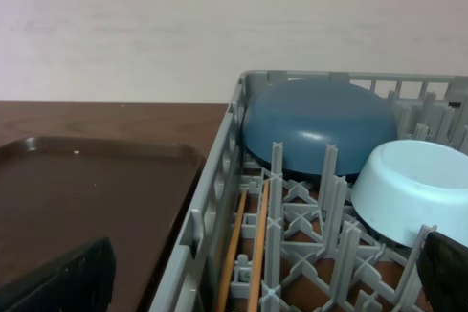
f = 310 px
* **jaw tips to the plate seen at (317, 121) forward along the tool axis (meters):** 0.241
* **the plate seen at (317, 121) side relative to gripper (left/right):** right
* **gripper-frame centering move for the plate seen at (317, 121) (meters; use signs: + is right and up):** (0.058, -0.040)
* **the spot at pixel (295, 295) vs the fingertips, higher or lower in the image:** lower
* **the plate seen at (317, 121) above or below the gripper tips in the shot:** above
